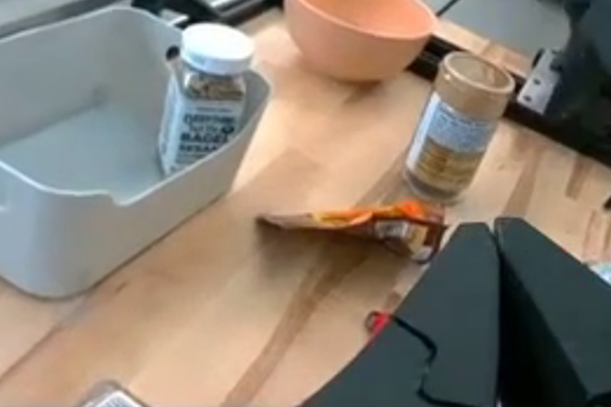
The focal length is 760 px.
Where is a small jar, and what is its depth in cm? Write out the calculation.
Pixel: (207, 92)
Opposite edges: (168, 94), (244, 108)
Size in pixels = √((244 - 168)² + (108 - 94)²) = 77 px
True size ≈ 4.8 cm
Depth = focal length × true size / size in pixels = 760 × 4.8 / 77 = 47.4 cm
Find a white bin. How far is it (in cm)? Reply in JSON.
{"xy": [24, 113], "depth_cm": 49.7}
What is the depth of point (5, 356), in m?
0.374
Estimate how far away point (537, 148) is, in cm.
75.5
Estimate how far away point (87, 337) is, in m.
0.400
